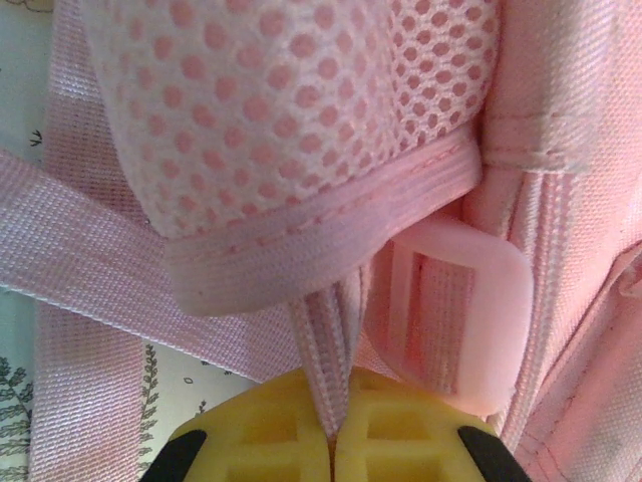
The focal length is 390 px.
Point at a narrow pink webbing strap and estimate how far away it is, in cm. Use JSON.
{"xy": [85, 427], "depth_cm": 10.1}
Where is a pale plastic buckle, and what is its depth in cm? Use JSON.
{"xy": [500, 305], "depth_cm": 7.0}
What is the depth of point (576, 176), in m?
0.065
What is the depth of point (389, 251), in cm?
8.2
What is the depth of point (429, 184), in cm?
6.5
